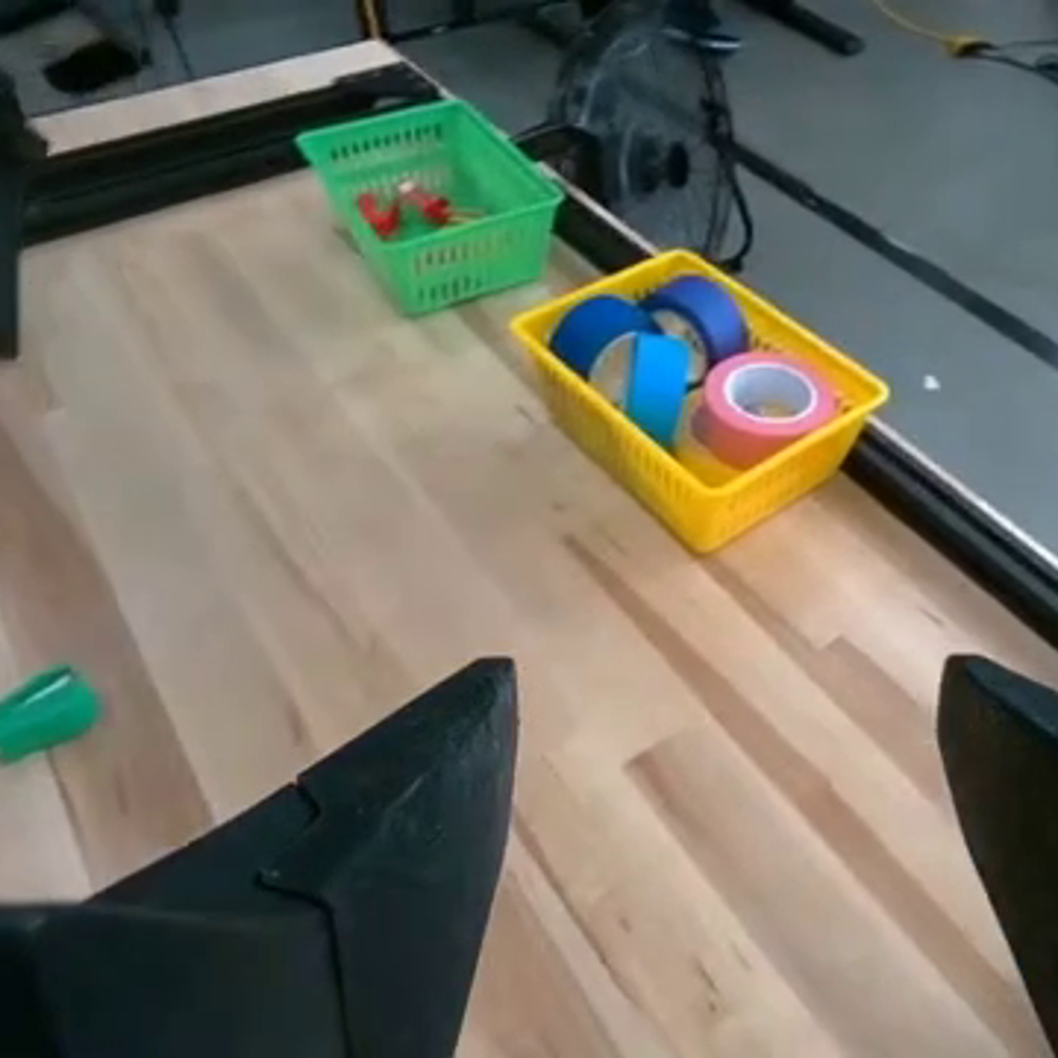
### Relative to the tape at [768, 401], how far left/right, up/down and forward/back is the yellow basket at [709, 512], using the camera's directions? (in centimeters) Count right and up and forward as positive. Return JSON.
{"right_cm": -3.1, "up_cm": -5.4, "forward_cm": -4.9}

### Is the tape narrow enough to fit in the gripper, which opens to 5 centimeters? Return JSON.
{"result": false}

